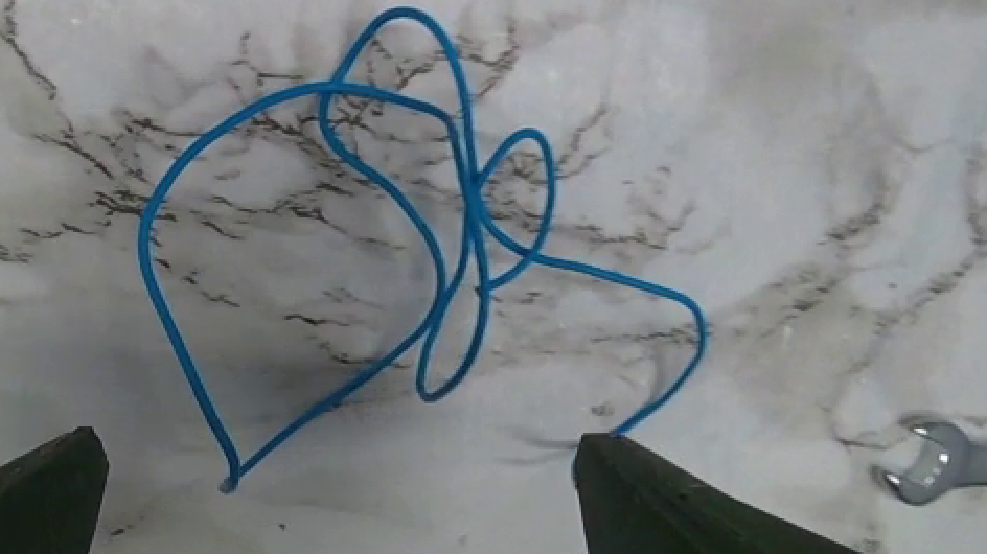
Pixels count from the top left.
Q1. gripper pushed 2.2 cm where it points... still short of the wrench near column 952, row 463?
[A] Yes [B] No
A1. [A]

Q2. How far to the left or right of where the gripper is pointing is the wrench near column 952, row 463?
[A] 16.3 cm left [B] 16.3 cm right
A2. [B]

